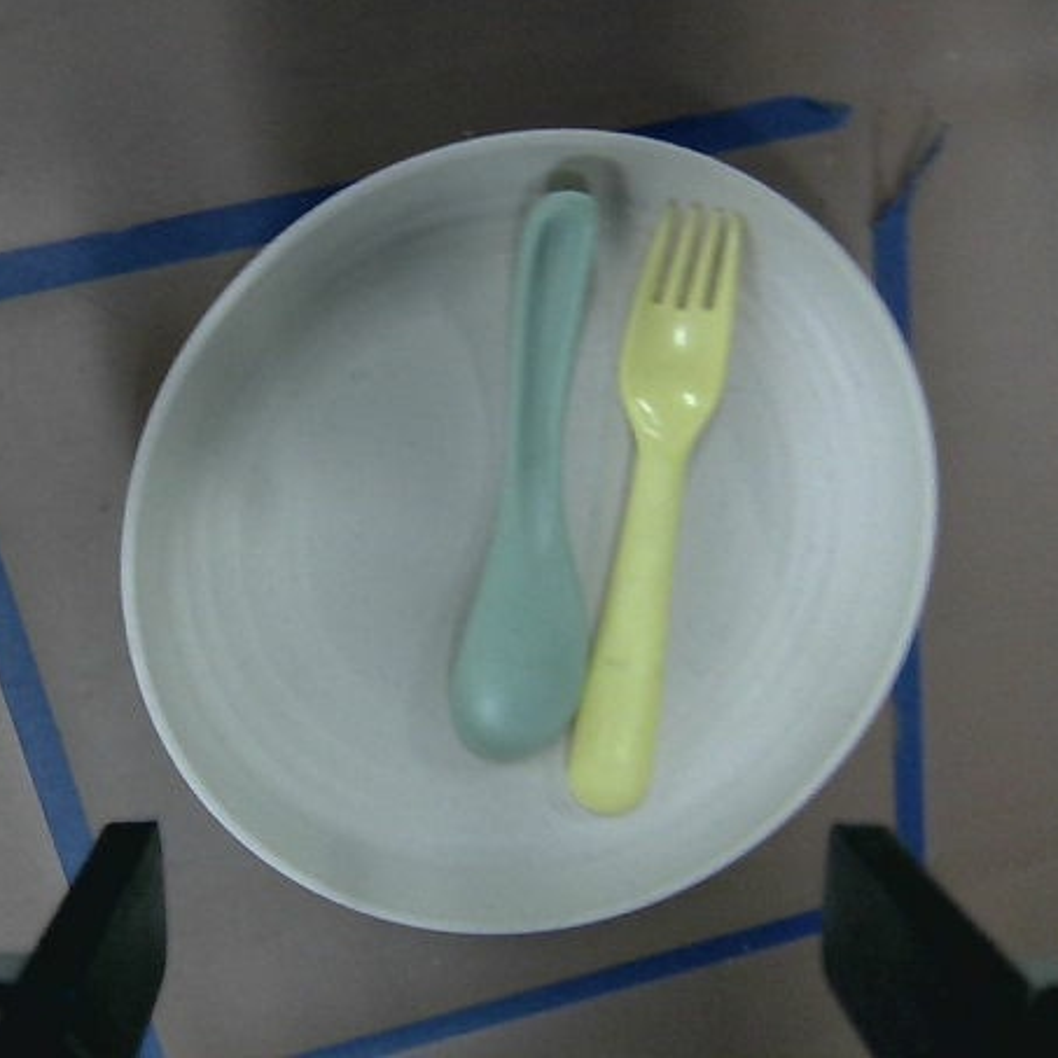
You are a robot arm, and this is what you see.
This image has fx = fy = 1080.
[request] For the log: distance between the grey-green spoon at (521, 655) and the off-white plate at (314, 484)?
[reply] 7.1 centimeters.
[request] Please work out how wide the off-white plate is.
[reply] 20.0 centimeters.
